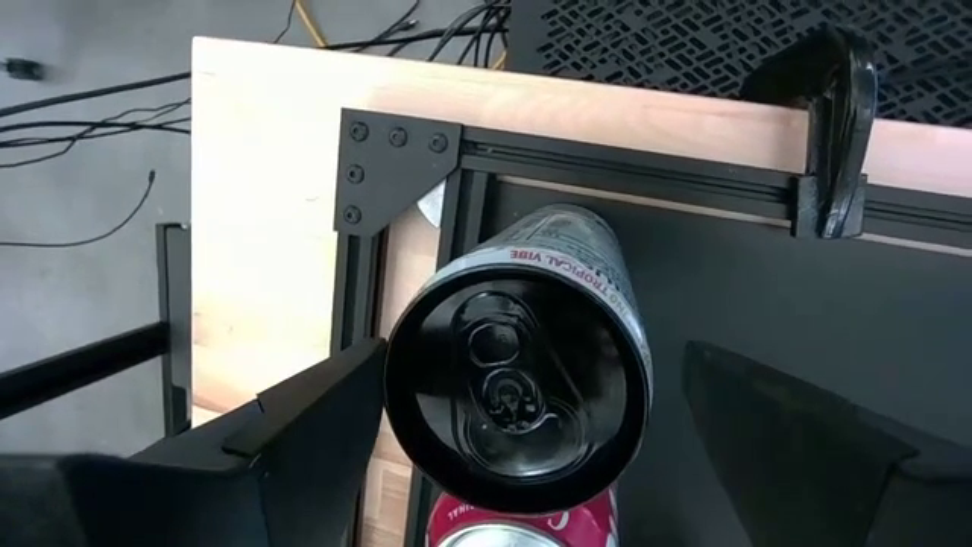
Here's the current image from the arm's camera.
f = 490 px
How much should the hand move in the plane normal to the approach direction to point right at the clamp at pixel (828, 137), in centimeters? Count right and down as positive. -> 12.1, -4.2
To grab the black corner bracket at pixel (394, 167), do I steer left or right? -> left
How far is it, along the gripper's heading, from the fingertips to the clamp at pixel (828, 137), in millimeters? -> 100
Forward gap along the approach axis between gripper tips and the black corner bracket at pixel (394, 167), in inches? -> 5.5
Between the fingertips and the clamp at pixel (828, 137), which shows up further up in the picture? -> the clamp at pixel (828, 137)
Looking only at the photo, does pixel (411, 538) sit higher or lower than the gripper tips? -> lower
